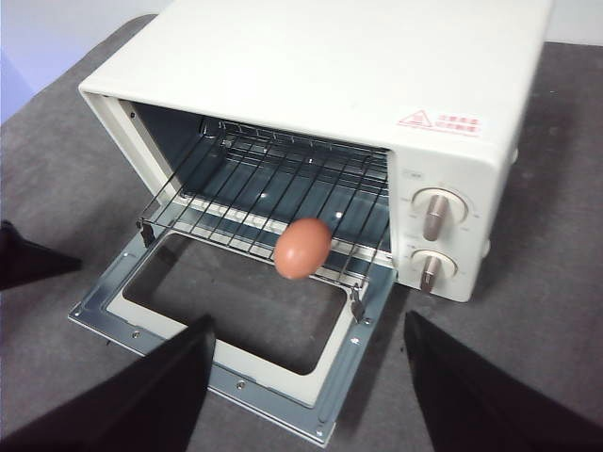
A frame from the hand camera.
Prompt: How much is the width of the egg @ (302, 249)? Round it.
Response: Roughly 6 centimeters.

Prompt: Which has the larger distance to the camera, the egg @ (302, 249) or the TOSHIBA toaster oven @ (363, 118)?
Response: The egg.

